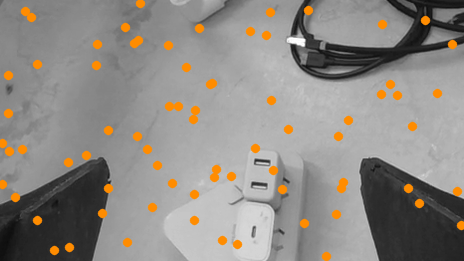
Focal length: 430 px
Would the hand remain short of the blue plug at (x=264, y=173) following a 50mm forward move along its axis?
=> yes
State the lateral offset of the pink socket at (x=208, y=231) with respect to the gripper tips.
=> 24mm left
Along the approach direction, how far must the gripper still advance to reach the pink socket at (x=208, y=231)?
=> 77mm
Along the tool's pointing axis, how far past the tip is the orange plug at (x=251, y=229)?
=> 59mm
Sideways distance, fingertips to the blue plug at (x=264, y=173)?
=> 20mm right
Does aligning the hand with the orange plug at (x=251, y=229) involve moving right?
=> yes
